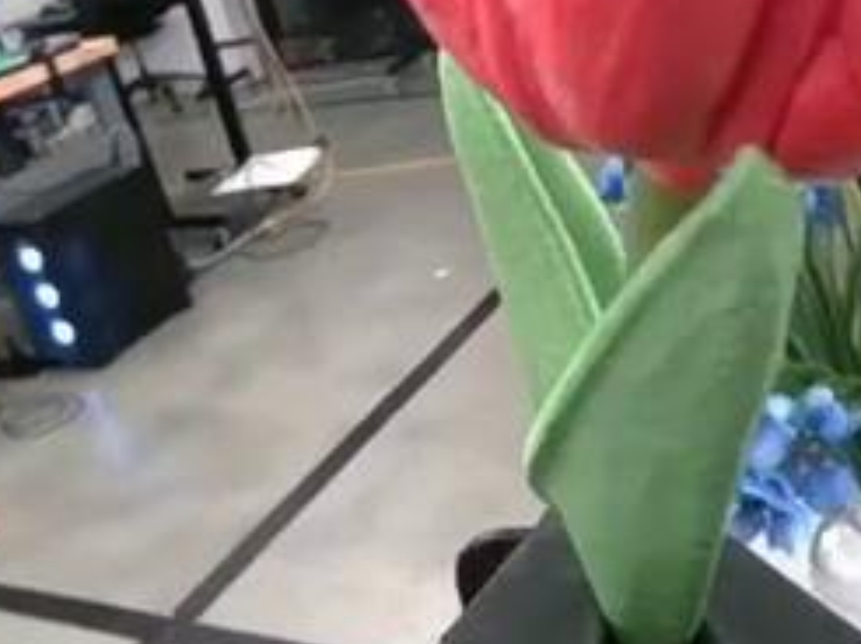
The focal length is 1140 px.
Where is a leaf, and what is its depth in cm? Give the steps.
Position in the image: (645, 418)
Endpoints: (548, 398), (739, 456)
Size in the image = √((739 − 548)² + (456 − 398)²) = 200 px
Physical size ≈ 1.4 cm
Depth = focal length × physical size / size in the image = 1140 × 1.4 / 200 = 8.0 cm
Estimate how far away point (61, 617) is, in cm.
232.0
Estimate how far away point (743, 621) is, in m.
0.079
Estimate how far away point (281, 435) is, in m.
2.838
